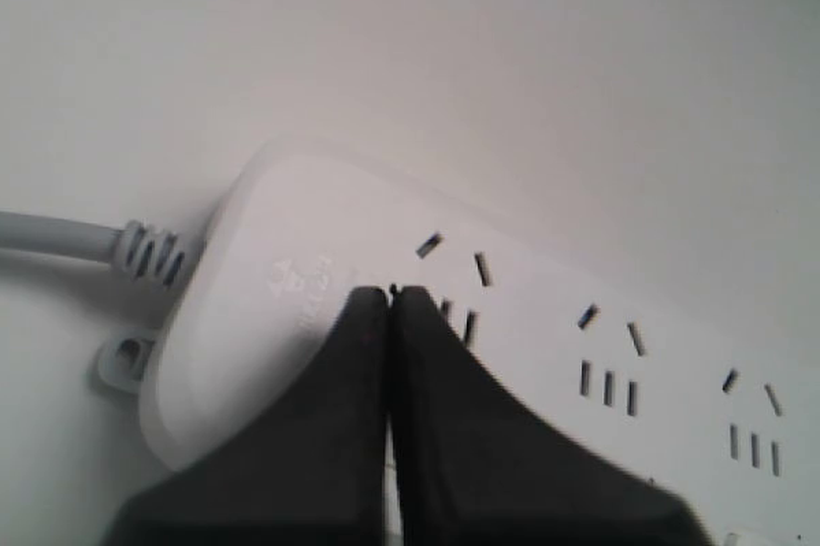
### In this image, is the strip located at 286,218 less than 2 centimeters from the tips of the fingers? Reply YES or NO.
NO

